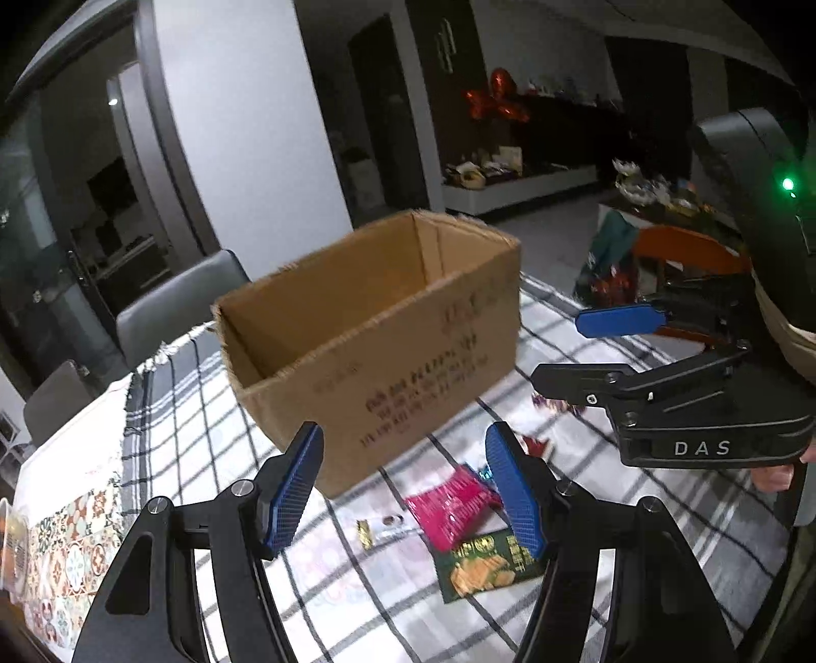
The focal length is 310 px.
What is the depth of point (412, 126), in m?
2.244
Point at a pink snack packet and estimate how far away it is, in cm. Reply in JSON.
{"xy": [446, 512], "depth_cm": 20.4}
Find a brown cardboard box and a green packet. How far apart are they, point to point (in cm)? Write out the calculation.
Brown cardboard box: pixel (375, 337), depth ≈ 18.6 cm
Green packet: pixel (491, 560), depth ≈ 18.2 cm
Gap in the image plane ≈ 17.9 cm
Depth gap = 18.6 − 18.2 = 0.4 cm
Straight-line distance = √(gap in the image plane² + depth gap²) = √(17.9² + 0.4²) = 17.9 cm
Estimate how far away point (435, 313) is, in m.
0.206
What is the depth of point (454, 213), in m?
2.415
